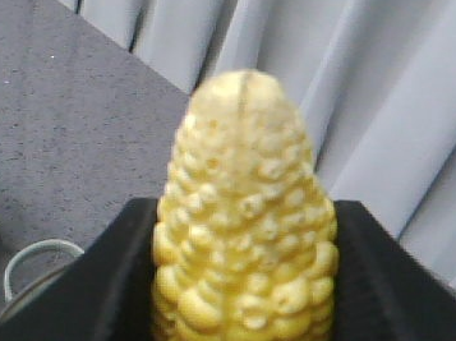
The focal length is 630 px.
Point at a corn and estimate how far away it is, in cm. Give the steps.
Location: (245, 256)
Opposite edges: (153, 242), (332, 242)
Apparent span = 332 - 153 = 179 px
True span ≈ 3.0 cm
Distance from the camera = focal length × true span / apparent span = 630 × 3.0 / 179 = 10.6 cm
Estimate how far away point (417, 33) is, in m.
0.659
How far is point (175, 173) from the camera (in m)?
0.105
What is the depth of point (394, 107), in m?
0.695
